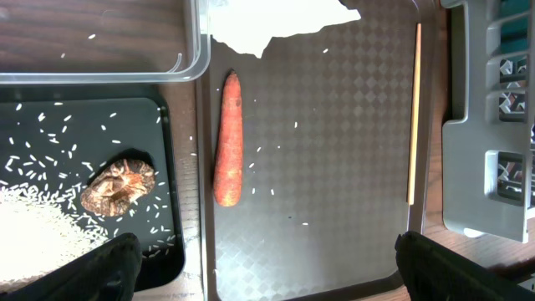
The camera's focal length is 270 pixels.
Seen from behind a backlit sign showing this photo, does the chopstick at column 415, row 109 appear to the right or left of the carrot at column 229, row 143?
left
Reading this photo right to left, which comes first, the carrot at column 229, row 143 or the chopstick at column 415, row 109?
the chopstick
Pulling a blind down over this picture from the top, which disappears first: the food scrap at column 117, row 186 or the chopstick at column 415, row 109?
the chopstick
